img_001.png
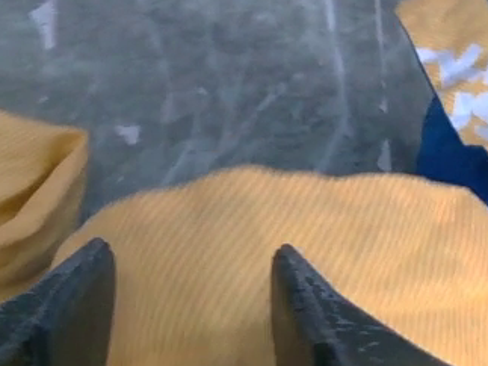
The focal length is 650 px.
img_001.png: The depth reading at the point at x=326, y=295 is 0.111 metres.
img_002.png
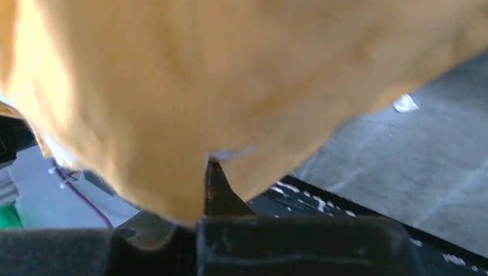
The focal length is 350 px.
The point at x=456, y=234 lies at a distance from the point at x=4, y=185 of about 0.801 metres.
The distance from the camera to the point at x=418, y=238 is 0.217 metres.
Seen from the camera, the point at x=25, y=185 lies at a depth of 0.636 metres.
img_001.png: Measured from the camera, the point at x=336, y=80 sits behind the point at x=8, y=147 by 0.140 metres.
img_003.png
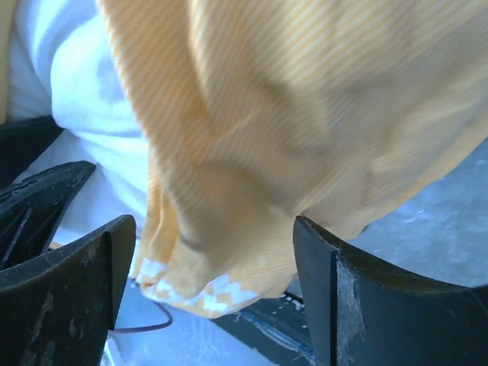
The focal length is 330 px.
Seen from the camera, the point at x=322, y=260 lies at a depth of 0.104 metres.
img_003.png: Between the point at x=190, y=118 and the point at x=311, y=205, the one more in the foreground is the point at x=190, y=118.
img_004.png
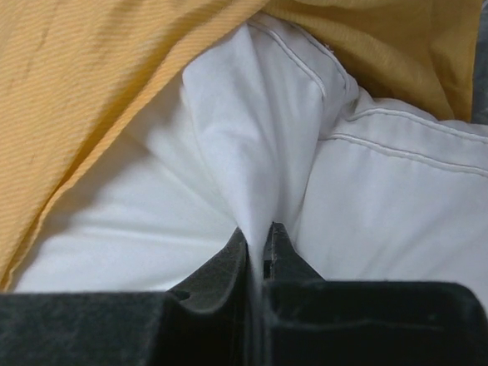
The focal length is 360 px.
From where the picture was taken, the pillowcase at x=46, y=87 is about 0.161 metres away.
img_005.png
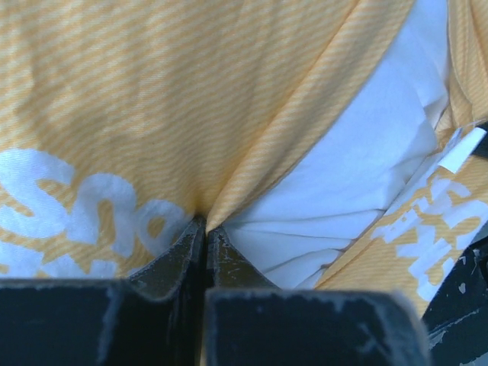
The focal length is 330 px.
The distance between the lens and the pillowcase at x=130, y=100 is 0.095 metres.
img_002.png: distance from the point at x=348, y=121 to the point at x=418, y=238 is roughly 0.081 metres
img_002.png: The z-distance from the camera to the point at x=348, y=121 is 0.214 metres.
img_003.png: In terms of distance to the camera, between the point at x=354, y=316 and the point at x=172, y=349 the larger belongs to the point at x=172, y=349.
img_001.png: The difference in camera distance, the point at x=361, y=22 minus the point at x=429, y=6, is 0.111 metres.
